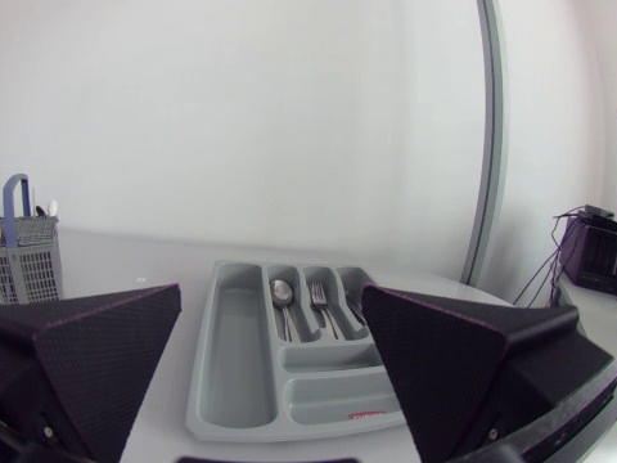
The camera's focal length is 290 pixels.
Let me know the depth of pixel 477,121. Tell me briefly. Looks like 823 mm.
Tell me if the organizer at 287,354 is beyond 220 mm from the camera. Yes
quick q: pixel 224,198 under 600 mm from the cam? No
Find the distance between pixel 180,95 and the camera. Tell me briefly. 680 mm.
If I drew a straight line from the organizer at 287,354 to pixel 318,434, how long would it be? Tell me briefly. ~115 mm
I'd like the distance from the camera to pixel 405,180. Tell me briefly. I'd estimate 834 mm.
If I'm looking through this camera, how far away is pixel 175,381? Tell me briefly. Maybe 281 mm.
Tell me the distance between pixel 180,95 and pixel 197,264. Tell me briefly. About 459 mm, straight-line.
